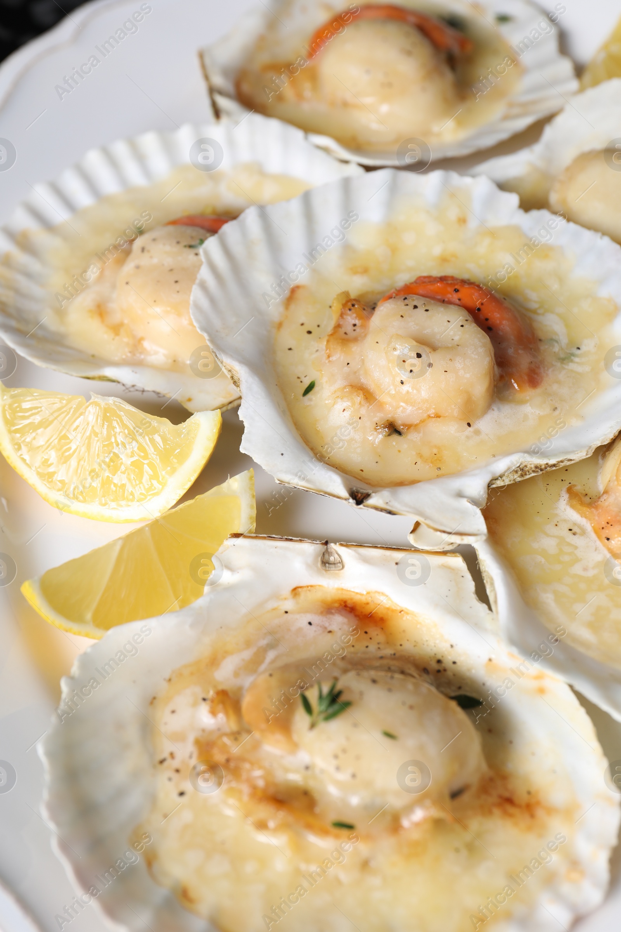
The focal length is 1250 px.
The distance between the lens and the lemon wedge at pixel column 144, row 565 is 30.5 centimetres.
